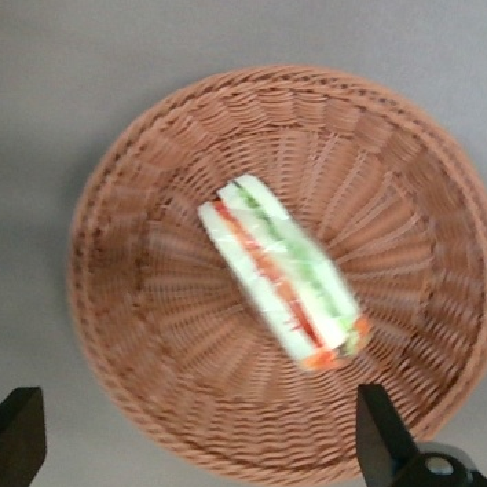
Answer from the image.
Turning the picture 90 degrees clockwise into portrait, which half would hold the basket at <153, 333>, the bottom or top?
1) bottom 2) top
2
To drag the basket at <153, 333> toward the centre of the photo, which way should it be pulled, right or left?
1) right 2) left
1
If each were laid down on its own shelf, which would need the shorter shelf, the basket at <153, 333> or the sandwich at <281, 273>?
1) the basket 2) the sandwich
2
